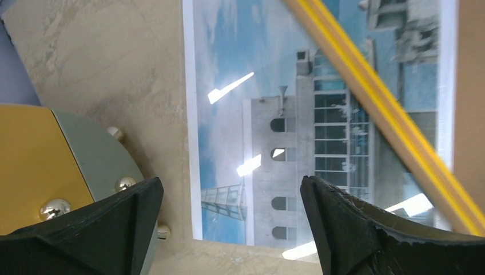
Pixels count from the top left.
(1) Is the gripper more to the left than the yellow bar @ (443, 189) is? Yes or no?
Solution: yes
(2) Depth reading at the yellow bar @ (443, 189)?
Solution: It's about 25.1 cm away.
